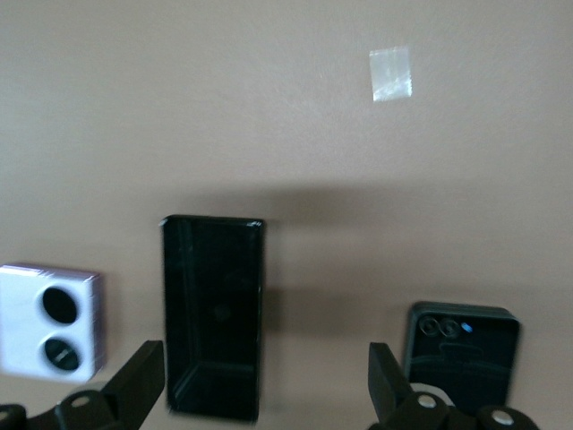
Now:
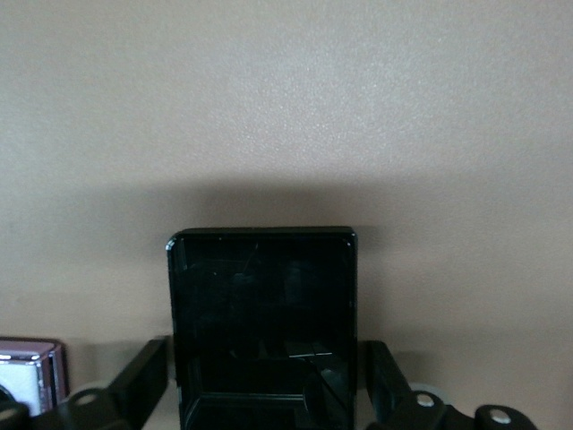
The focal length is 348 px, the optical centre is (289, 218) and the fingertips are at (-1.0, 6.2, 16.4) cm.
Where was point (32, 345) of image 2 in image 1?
[85, 273]
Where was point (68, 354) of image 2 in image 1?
[105, 280]
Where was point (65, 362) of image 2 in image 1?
[103, 285]
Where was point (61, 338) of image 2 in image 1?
[101, 271]
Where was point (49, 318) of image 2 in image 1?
[95, 259]
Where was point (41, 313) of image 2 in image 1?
[91, 256]
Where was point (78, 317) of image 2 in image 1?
[112, 260]
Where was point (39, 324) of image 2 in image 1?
[89, 263]
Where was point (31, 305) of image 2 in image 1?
[85, 251]
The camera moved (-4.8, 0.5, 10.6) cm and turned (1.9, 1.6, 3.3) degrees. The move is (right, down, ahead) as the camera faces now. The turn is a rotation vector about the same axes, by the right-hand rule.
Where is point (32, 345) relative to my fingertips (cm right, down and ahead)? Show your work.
Same point in image 1: (85, 273)
Lens distortion: small
With the camera's turn undone = (85, 273) rotated by (-1.9, -1.6, -3.3) degrees = (74, 298)
Disparity in y = 298 - 345 = -47 px
Pixels from centre = 298 - 218 = 80 px
Depth = (focal length × move down - pixels from centre × move ahead) / disparity = (348 × 0.5 - 80 × 10.6) / (-47) = (174 - 848) / (-47) = -674 / (-47) = 14.3 cm
Right of the camera ≈ -10.7 cm
Down from the camera ≈ 5.3 cm
Offset = (right, down, depth) - fingertips = (-10.7, 5.3, 14.3) - (-1.0, 6.2, 16.4) = (-9.7, -0.9, -2.1) cm
Between the fingers? no
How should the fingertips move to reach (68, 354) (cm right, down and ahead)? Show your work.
Same point in image 1: (105, 280)
Lens distortion: small
With the camera's turn undone = (105, 280) rotated by (-1.9, -1.6, -3.3) degrees = (95, 304)
Disparity in y = 304 - 354 = -50 px
Pixels from centre = 304 - 218 = 86 px
Depth = (focal length × move down - pixels from centre × move ahead) / disparity = (348 × 0.5 - 86 × 10.6) / (-50) = (174 - 911.6) / (-50) = -737.6 / (-50) = 14.8 cm
Right of the camera = (x - centre x) × depth / focal length = (68 - 289) × 14.8 / 348 = -9.4 cm
Down from the camera = (y - centre y) × depth / focal length = (354 - 218) × 14.8 / 348 = 5.8 cm
Offset = (right, down, depth) - fingertips = (-9.4, 5.8, 14.8) - (-1.0, 6.2, 16.4) = (-8.4, -0.4, -1.6) cm
Between the fingers? no
